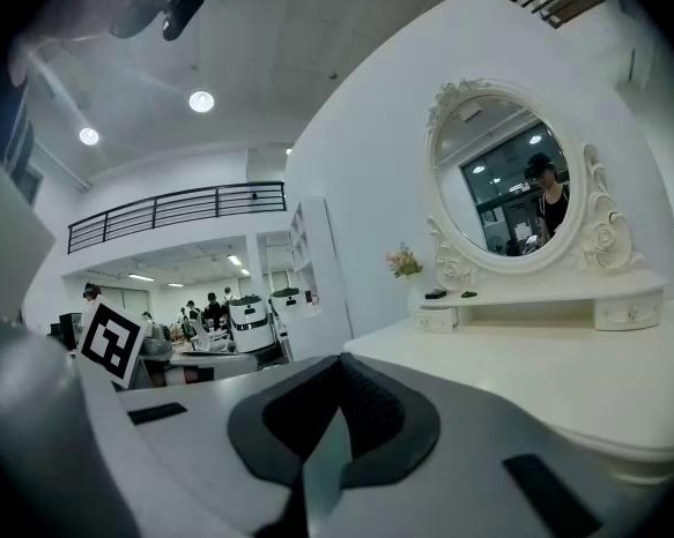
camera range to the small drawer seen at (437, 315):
0.50 m
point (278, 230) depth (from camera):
3.54 m
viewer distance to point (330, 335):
1.55 m
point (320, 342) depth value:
1.51 m
